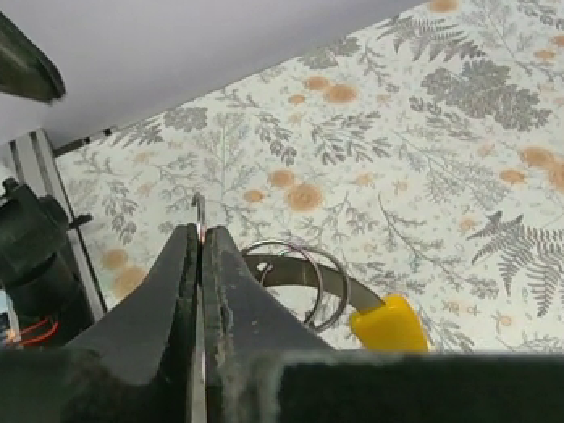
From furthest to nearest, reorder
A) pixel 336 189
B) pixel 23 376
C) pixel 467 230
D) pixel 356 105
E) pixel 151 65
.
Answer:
pixel 151 65
pixel 356 105
pixel 336 189
pixel 467 230
pixel 23 376

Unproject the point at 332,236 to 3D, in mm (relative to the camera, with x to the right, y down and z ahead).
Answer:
(48, 24, 639)

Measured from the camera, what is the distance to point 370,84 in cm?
79.9

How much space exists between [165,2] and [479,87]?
405 mm

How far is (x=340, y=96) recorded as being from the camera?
79.3 cm

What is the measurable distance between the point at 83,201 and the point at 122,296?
0.517ft

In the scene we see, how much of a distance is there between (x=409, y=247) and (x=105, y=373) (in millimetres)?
595

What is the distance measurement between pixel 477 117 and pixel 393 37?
19.7 cm

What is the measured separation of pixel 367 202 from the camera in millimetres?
664

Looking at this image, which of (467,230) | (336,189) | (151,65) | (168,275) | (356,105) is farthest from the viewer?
(151,65)

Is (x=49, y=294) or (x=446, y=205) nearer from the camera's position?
(x=49, y=294)

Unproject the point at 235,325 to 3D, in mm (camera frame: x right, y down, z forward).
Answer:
(-7, 15, 87)

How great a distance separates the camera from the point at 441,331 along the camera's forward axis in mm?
554

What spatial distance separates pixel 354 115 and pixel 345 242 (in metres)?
0.20

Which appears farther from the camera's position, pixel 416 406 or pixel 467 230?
pixel 467 230

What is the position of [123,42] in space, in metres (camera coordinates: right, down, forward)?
(-0.210, -0.224, 0.809)

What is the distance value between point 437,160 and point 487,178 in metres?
0.06

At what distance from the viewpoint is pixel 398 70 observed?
813 mm

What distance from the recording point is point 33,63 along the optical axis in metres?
0.15

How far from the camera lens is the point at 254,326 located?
3.46 inches

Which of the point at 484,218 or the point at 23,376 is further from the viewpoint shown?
the point at 484,218

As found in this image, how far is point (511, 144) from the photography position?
2.278 feet

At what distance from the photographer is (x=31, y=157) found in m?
0.79
